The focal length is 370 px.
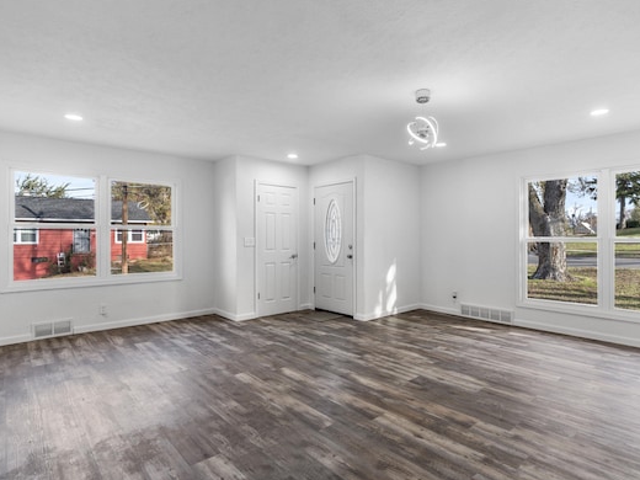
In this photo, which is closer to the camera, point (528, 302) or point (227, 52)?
point (227, 52)

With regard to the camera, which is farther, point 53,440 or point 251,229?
point 251,229

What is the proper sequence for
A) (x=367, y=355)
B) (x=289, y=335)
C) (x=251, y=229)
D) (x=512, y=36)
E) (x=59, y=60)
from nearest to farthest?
(x=512, y=36)
(x=59, y=60)
(x=367, y=355)
(x=289, y=335)
(x=251, y=229)

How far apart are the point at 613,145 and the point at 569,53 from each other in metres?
2.69

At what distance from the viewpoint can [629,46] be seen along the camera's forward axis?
2.30m

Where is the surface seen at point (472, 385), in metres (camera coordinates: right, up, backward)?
(1.32, -1.26, -3.16)

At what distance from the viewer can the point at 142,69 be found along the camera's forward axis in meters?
2.91

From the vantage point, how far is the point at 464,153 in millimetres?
5473

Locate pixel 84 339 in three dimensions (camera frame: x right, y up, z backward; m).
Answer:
(-2.96, -1.25, -4.99)

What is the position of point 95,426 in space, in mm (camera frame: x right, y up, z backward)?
(-1543, -1289, -2730)

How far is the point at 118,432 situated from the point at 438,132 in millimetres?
4186

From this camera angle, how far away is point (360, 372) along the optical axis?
3562 mm

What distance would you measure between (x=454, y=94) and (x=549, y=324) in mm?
3534

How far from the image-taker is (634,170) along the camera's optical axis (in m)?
4.21

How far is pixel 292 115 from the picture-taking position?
3878 millimetres

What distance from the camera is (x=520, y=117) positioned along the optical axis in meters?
3.76

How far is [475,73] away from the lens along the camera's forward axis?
2.77 m

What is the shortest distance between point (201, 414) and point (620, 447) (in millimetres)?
2794

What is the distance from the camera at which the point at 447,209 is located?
6044mm

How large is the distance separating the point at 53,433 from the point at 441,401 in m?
2.73

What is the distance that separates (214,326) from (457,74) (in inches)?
177

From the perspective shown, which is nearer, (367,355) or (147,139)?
(367,355)

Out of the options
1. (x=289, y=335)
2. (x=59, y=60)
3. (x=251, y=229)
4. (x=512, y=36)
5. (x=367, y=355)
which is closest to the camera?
(x=512, y=36)
